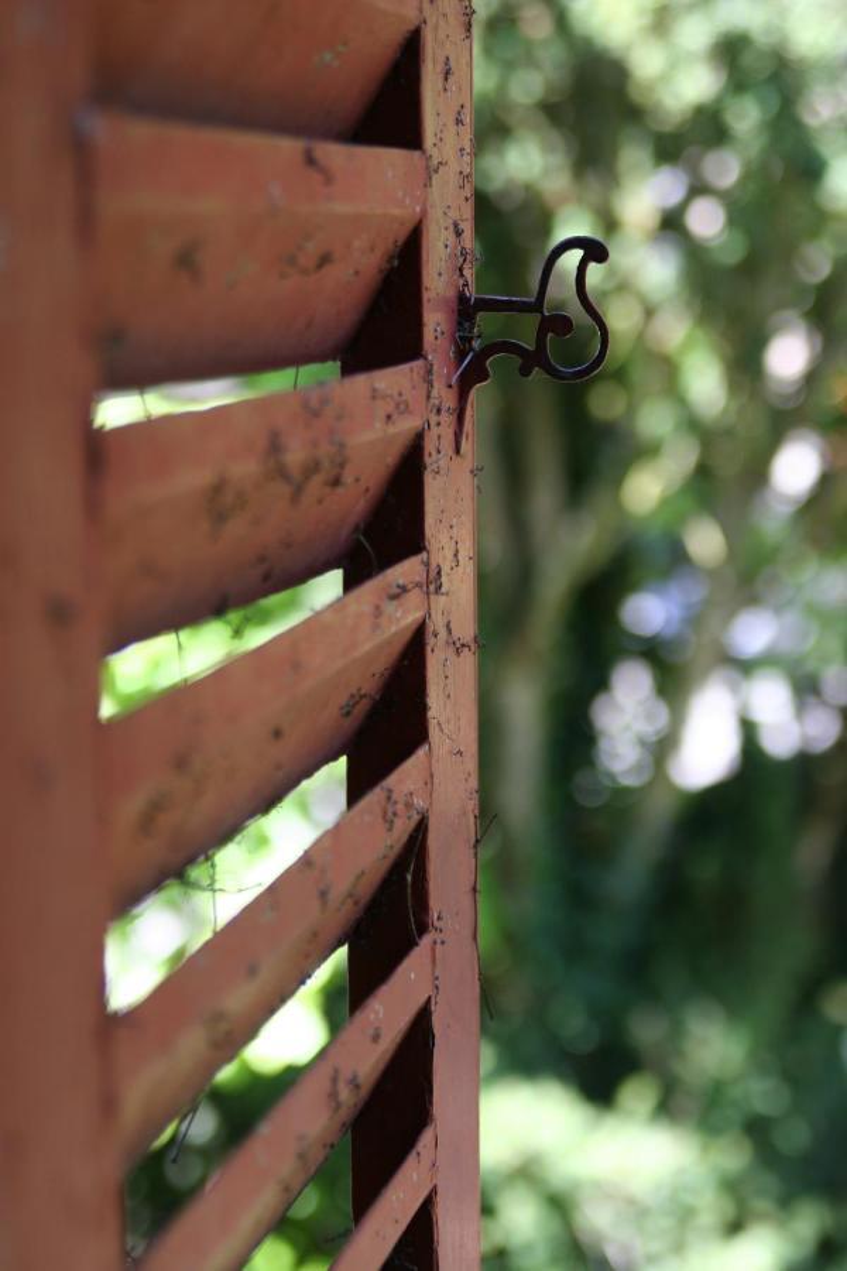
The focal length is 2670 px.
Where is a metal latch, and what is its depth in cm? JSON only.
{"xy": [544, 331], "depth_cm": 116.1}
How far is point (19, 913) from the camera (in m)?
0.79
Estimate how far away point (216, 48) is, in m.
0.91
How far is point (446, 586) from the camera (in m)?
1.15
